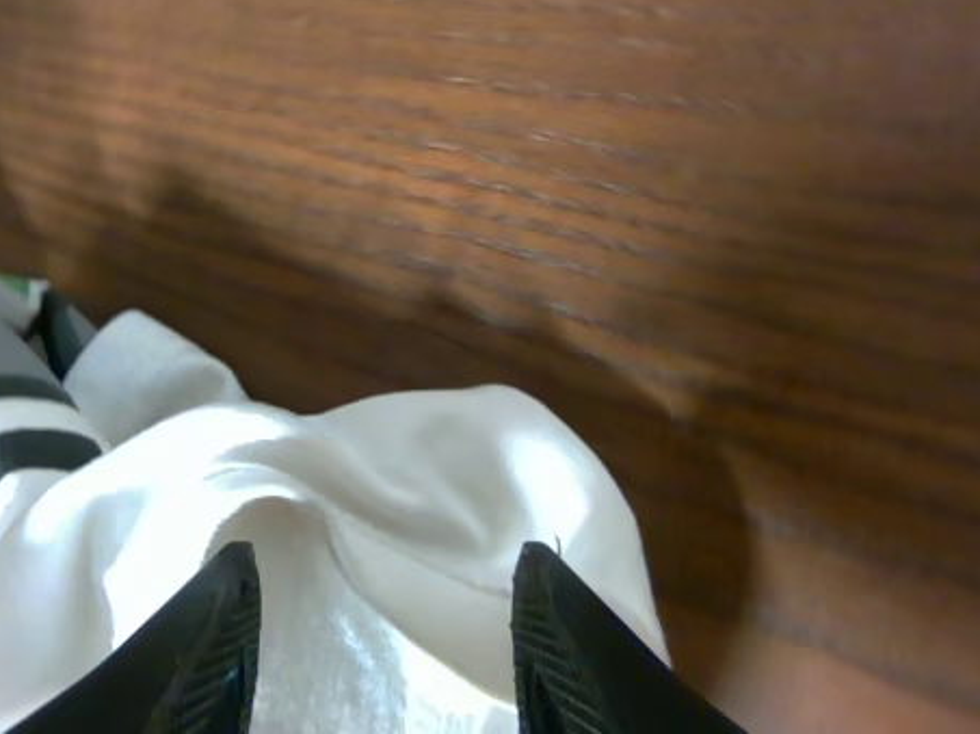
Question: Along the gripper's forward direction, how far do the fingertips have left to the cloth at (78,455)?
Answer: 0.028 m.

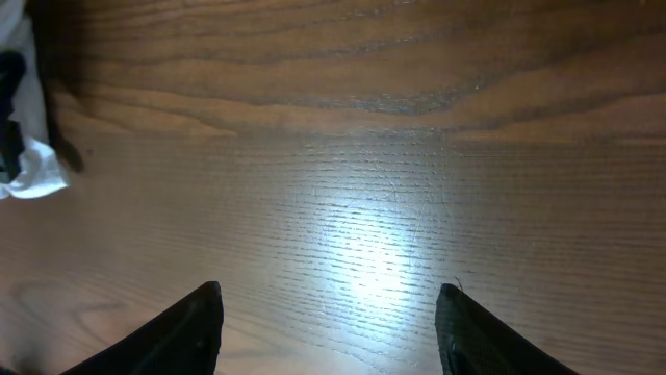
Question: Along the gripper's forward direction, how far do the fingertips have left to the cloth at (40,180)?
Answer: 0.174 m.

